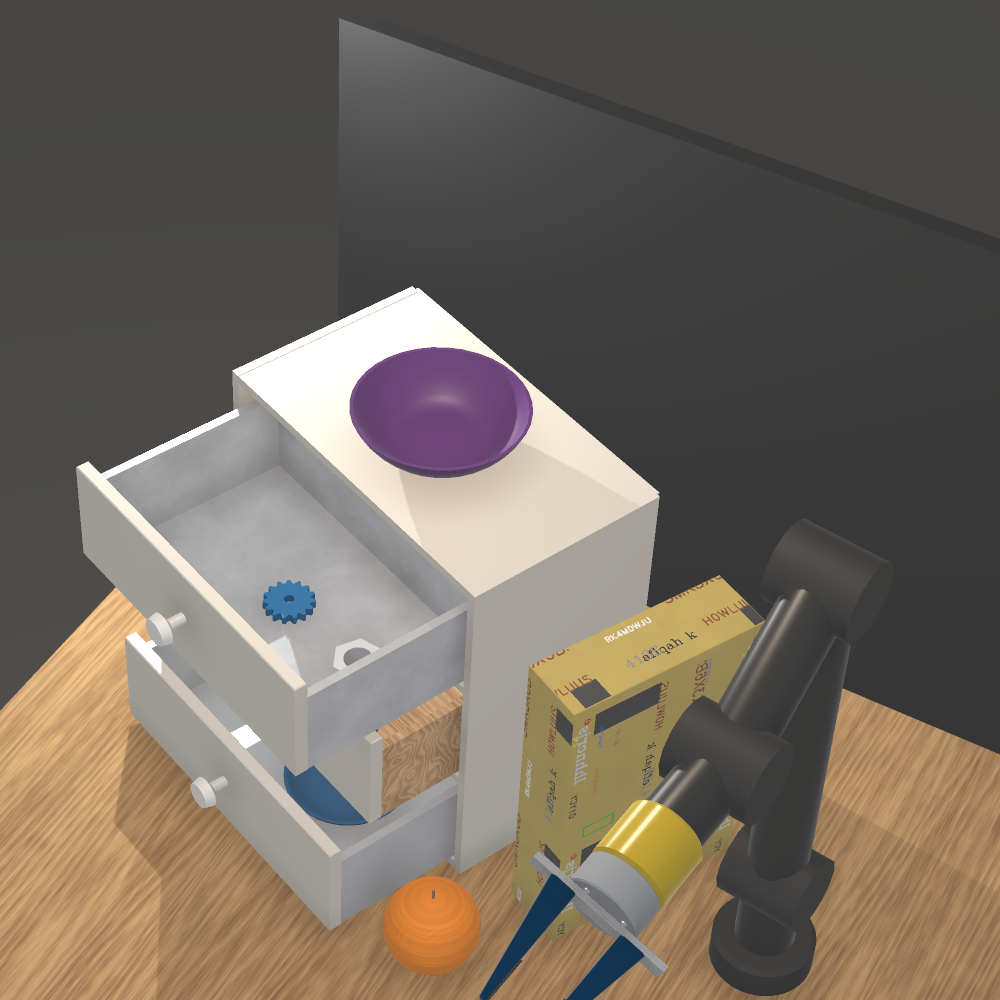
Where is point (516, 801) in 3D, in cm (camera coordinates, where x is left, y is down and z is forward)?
(-1.4, 26.2, 233.1)

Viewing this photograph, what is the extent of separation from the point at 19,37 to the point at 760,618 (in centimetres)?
271.6

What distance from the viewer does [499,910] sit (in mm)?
2314

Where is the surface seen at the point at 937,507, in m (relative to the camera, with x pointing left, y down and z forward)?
(-0.420, 0.007, 2.576)

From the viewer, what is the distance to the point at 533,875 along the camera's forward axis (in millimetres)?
2275

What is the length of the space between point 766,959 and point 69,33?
2755 mm

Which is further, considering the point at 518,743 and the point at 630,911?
the point at 518,743

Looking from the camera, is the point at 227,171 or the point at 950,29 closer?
the point at 227,171

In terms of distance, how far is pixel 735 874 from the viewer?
219.4 centimetres

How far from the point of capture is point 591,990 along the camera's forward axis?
1.827m

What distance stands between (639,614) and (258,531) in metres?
0.350

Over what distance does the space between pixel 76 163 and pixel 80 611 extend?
992 millimetres

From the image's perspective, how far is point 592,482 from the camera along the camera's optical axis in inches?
86.62

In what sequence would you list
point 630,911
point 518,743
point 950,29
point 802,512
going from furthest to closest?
point 950,29 > point 802,512 > point 518,743 > point 630,911

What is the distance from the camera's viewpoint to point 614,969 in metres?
1.835

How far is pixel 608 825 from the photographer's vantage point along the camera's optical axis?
2227 millimetres

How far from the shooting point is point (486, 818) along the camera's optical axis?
231.4 cm
